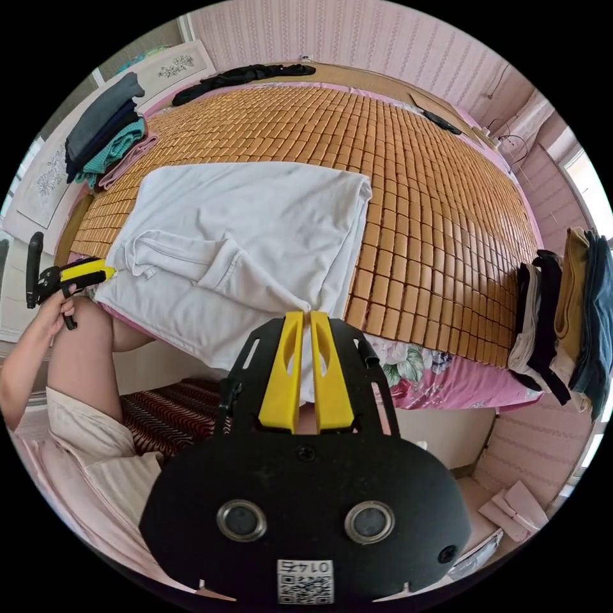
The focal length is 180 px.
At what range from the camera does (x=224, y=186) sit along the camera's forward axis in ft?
0.860

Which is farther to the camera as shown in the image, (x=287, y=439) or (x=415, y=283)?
(x=415, y=283)

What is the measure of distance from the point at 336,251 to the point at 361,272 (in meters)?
0.045

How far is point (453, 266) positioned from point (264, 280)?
0.308 meters

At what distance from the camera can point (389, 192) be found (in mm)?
259

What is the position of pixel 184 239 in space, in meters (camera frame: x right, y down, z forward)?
(-0.194, -0.119, 0.240)

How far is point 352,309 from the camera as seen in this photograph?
23.4 cm

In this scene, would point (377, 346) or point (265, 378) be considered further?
point (377, 346)

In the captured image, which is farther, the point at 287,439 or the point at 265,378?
the point at 265,378

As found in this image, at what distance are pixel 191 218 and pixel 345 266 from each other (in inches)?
10.69

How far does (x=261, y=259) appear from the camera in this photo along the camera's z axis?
241 millimetres

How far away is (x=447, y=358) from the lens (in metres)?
0.228

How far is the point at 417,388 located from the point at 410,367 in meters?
0.039

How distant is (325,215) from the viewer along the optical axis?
247mm

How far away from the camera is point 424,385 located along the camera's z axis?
0.738ft

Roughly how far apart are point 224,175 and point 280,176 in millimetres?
113

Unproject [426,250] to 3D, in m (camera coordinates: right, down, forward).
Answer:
(0.200, -0.102, 0.242)

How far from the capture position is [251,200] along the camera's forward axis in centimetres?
25.7

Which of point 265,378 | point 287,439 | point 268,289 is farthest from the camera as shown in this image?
point 268,289

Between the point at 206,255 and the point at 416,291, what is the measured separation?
1.040 feet

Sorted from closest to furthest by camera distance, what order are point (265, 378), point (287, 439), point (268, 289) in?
1. point (287, 439)
2. point (265, 378)
3. point (268, 289)

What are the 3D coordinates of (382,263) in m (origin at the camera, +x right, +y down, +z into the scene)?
(0.114, -0.073, 0.242)

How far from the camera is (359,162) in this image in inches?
10.64
